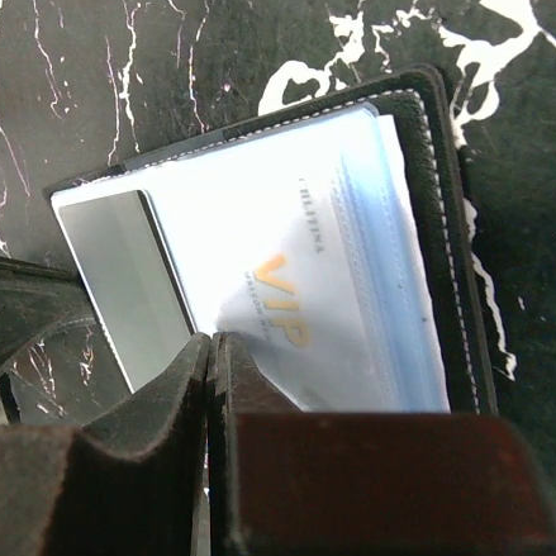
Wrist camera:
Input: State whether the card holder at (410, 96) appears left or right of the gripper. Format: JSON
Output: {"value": "right"}
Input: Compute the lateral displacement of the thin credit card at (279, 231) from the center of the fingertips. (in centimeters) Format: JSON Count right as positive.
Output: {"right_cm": 2}
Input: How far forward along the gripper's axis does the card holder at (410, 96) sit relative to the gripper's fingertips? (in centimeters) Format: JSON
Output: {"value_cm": 1}
